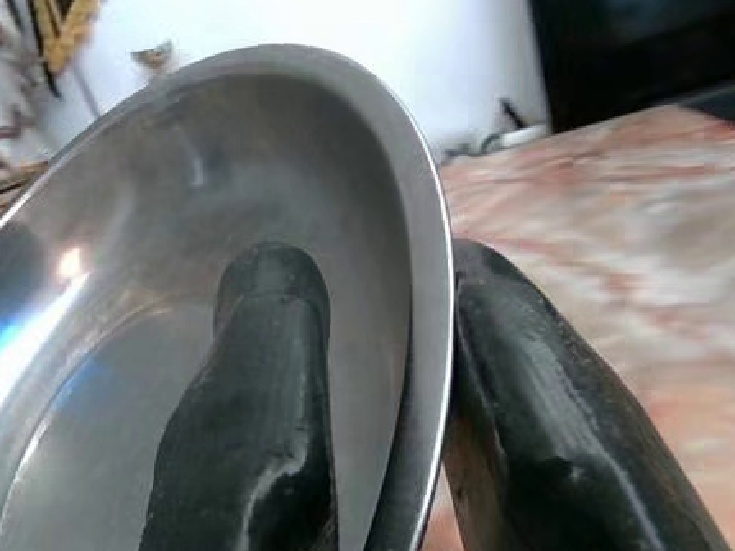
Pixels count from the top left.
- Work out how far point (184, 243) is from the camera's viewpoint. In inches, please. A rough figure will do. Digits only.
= 7
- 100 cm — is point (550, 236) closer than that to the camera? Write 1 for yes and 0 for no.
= 1
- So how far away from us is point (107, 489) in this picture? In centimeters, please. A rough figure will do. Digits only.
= 15
